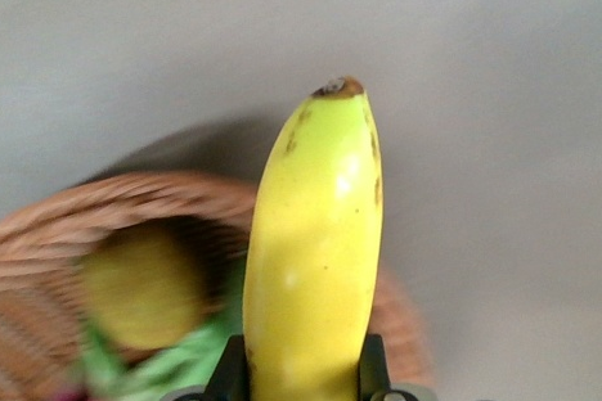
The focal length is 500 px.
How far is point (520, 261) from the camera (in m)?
0.303
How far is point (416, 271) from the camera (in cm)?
30.4
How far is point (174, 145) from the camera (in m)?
0.275
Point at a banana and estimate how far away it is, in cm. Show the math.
Position in the image: (318, 206)
Edge pixels: (245, 275), (373, 288)
Size in the image = √((373 - 245)² + (288 - 275)²) = 129 px
True size ≈ 3.5 cm
Depth = focal length · true size / size in the image = 500 · 3.5 / 129 = 13.6 cm
